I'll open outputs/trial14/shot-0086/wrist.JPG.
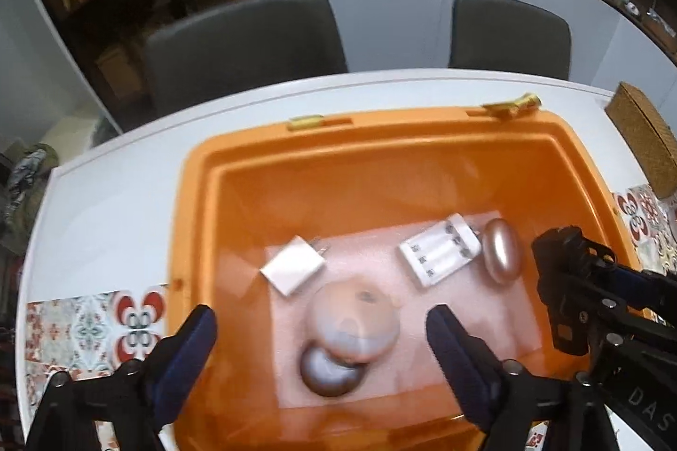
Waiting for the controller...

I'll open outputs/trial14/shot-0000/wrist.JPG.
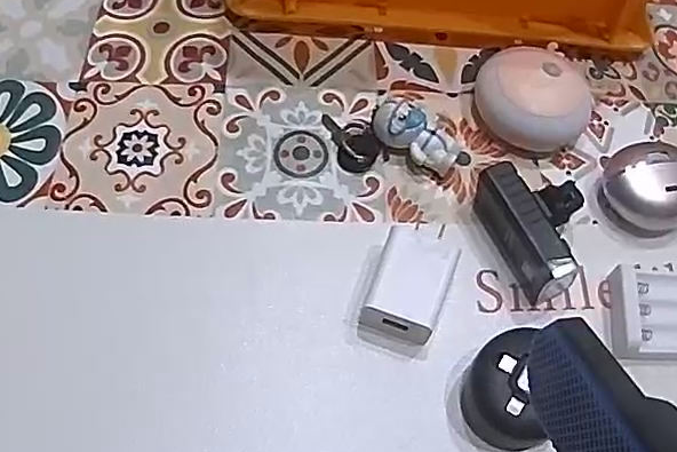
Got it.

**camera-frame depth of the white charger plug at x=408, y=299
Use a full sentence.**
From the viewpoint of this photo, the white charger plug at x=408, y=299 is 31.1cm away.

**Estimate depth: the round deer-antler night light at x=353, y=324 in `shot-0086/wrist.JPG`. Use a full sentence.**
The distance between the lens and the round deer-antler night light at x=353, y=324 in `shot-0086/wrist.JPG` is 19.2cm.

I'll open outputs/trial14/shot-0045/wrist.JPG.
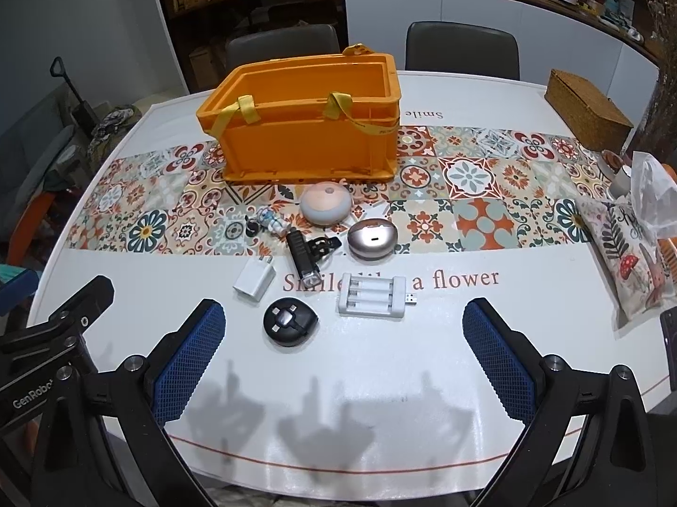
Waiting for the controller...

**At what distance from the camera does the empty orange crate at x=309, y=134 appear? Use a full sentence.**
The empty orange crate at x=309, y=134 sits 39.3cm from the camera.

